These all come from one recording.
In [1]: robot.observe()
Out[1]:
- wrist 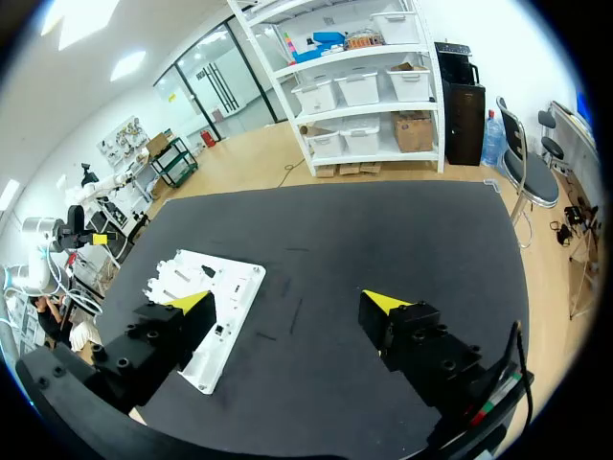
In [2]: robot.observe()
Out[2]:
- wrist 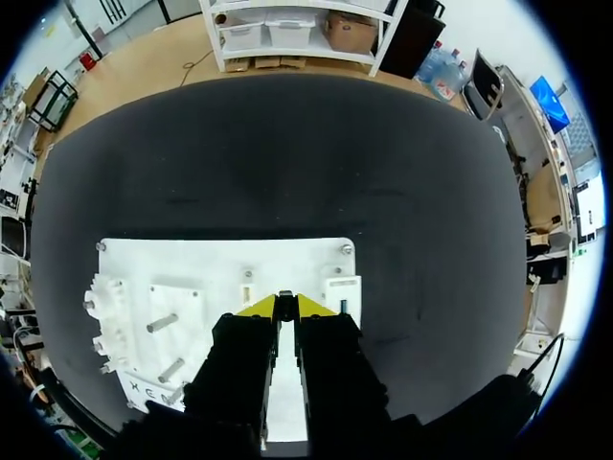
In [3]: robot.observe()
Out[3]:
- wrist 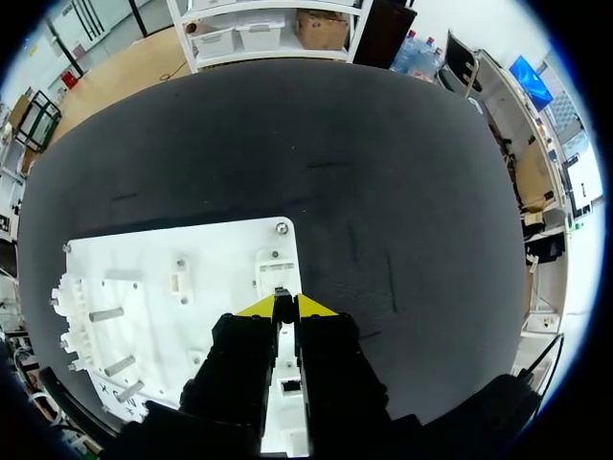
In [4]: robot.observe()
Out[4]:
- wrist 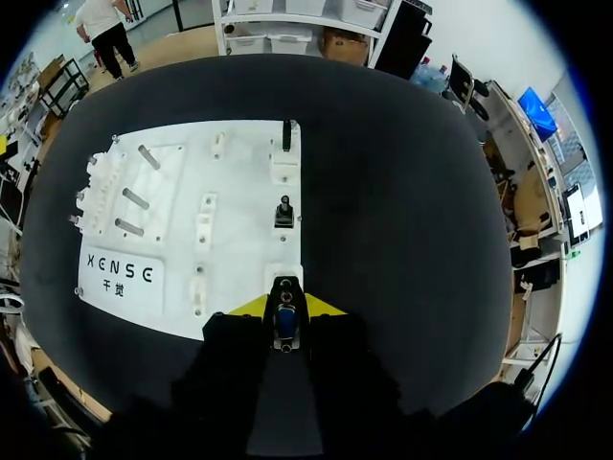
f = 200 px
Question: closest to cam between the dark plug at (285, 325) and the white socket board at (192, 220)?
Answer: The dark plug.

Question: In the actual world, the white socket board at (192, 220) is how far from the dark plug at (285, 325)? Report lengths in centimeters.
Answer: About 15.1 cm.

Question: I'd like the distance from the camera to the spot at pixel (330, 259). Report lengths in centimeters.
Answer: About 19.8 cm.

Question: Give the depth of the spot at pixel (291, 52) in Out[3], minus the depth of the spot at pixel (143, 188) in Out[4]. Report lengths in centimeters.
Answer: 73.1 cm.

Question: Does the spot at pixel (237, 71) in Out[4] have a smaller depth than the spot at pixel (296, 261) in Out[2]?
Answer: No.

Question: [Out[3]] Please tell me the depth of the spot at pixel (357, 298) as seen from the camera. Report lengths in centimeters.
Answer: About 15.7 cm.

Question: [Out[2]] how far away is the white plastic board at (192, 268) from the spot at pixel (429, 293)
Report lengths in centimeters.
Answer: About 24.6 cm.

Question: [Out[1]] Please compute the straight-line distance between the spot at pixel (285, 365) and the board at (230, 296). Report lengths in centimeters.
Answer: About 16.2 cm.

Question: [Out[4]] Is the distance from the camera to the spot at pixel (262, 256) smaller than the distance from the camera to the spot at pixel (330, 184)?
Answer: Yes.

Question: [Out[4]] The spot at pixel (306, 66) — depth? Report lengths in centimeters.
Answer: About 29.3 cm.

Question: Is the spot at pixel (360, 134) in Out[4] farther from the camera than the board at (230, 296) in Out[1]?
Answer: No.

